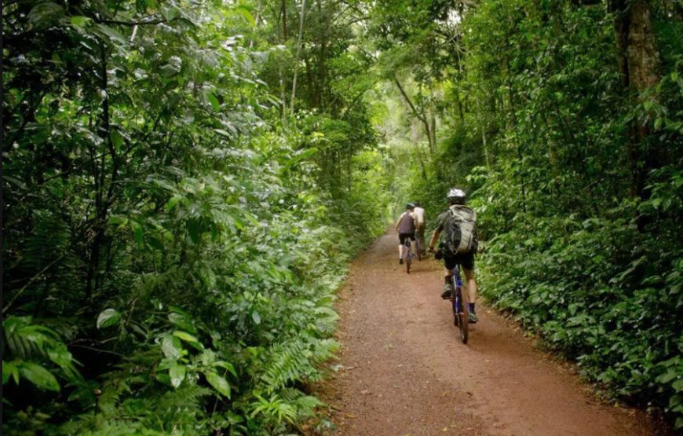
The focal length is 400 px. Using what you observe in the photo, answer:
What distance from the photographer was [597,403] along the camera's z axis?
176 inches

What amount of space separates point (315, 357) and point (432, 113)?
1794cm

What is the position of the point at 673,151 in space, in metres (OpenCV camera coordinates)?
(4.38, -0.88, 5.25)

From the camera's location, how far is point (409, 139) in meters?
29.6

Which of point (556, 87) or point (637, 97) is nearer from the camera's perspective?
point (637, 97)

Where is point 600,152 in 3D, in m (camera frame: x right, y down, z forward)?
(4.42, -1.13, 6.79)

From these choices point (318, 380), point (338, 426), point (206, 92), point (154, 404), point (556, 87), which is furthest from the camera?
point (556, 87)

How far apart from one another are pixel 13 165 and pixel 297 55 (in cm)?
1121

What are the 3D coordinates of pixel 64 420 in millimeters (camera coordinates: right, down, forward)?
(-1687, 1235, 2422)

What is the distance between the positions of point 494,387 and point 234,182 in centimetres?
409

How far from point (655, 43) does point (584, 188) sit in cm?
242

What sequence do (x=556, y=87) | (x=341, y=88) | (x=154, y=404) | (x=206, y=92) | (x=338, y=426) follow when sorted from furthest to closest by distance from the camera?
(x=341, y=88) > (x=556, y=87) > (x=338, y=426) > (x=206, y=92) > (x=154, y=404)

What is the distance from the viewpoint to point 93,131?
10.3ft

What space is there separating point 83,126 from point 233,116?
52.1 inches

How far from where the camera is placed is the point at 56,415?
2.41m

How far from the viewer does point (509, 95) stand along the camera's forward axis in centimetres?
1050

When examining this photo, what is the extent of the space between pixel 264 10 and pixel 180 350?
48.1ft

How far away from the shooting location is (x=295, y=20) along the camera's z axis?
15.6 m

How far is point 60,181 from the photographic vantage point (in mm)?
3434

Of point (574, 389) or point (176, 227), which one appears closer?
point (176, 227)

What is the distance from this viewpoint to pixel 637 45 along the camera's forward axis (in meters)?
5.86

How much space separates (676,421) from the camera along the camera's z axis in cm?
359

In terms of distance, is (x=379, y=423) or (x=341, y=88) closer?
(x=379, y=423)
